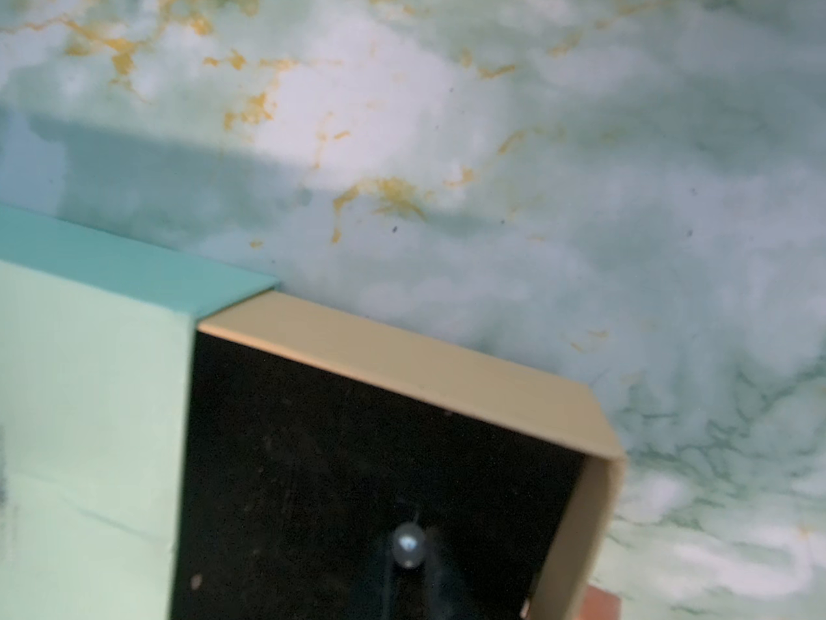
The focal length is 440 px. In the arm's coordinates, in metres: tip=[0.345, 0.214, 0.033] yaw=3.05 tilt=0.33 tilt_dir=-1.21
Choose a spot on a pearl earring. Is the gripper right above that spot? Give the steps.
Pearl earring: pixel (408, 542)
Going straight down, the gripper lands at: (396, 556)
Error right in the picture ≈ 0.003 m
Error up in the picture ≈ 0.008 m
Picture right, in the arm's axes = (cos(yaw), sin(yaw)) = (cos(3.05), sin(3.05)) = (-0.996, 0.091)
Picture up, in the arm's axes = (-sin(yaw), cos(yaw)) = (-0.091, -0.996)
Move = error right * picture right + error up * picture up = 0.003 * (-0.996, 0.091) + 0.008 * (-0.091, -0.996) = (-0.004, -0.008) m
New position = tip + move = (0.345, 0.214) + (-0.004, -0.008) = (0.341, 0.206) m
Distance to move = sqrt((-0.004)^2 + (-0.008)^2) = 0.009 m
Lined up (within 0.02 m)? 0.009 < 0.02, so yes
